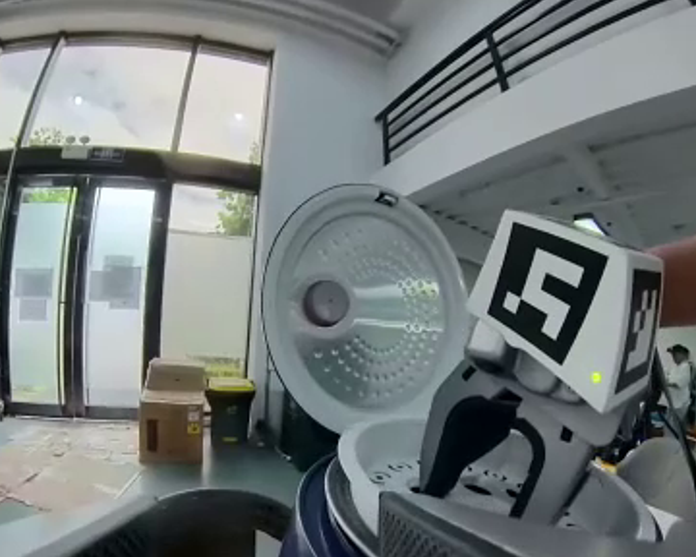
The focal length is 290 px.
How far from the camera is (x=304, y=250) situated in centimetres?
33.5

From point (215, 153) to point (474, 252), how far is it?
4.190 metres

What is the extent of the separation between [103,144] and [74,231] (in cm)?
114.7

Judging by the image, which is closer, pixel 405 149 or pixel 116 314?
pixel 116 314

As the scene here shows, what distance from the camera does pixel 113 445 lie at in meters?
1.751

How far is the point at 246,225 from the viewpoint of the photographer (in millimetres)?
3514

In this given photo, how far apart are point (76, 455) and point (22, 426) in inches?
41.83

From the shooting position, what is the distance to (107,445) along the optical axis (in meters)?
1.727

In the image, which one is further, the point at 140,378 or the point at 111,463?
the point at 140,378

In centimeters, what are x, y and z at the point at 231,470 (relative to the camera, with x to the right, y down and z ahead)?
(-88.0, 149.4, 184.8)

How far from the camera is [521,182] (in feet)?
11.242

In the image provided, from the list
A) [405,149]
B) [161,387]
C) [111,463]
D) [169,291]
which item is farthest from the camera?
[405,149]

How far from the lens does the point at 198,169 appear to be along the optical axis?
129.33 inches

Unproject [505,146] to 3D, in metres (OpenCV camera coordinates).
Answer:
(1.322, -1.134, 2.450)

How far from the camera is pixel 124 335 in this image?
2583 millimetres

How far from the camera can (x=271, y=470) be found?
1.974m

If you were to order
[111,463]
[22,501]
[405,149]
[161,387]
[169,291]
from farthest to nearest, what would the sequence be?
[405,149], [169,291], [161,387], [111,463], [22,501]

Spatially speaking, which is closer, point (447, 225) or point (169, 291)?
point (169, 291)

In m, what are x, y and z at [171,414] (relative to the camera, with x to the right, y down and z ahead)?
(-1.379, 1.037, 1.864)

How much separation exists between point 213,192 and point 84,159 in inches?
63.14

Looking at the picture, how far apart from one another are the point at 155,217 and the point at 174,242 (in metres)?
0.373

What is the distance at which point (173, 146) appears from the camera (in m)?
3.198

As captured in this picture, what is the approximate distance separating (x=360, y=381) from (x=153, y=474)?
222.2 centimetres
